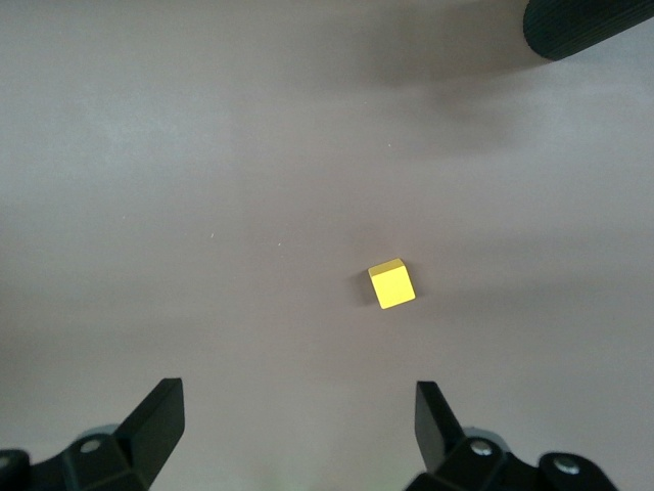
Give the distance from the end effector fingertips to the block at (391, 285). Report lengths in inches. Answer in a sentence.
Distance is 15.4 inches.
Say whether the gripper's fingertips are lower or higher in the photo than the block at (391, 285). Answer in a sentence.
In the photo, the gripper's fingertips appear lower than the block at (391, 285).
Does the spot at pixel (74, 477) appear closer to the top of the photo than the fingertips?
No.
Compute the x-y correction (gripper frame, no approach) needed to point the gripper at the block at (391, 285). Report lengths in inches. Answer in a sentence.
It's 3.9 inches to the right and 1.5 inches down.
